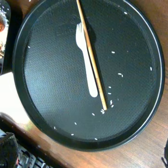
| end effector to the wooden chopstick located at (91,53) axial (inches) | 10 |
